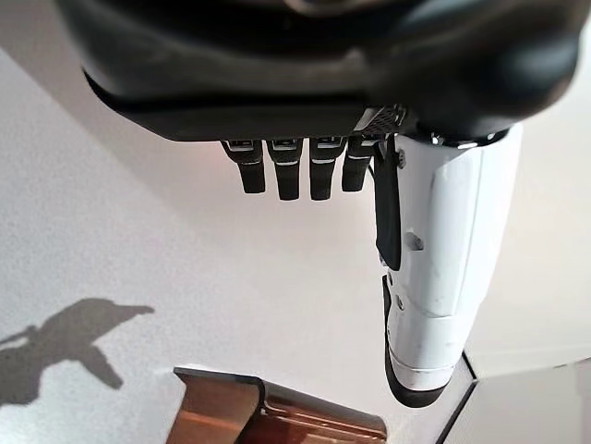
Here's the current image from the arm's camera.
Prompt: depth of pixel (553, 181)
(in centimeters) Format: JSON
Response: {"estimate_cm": 129.9}

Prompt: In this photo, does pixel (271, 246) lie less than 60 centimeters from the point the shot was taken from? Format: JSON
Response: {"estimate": false}

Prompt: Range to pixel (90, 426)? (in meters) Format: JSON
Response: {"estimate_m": 0.523}

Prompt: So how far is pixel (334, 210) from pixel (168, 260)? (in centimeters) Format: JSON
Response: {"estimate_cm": 74.2}

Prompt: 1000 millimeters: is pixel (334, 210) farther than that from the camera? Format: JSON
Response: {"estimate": true}

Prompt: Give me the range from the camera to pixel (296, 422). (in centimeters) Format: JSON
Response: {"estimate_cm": 41.8}

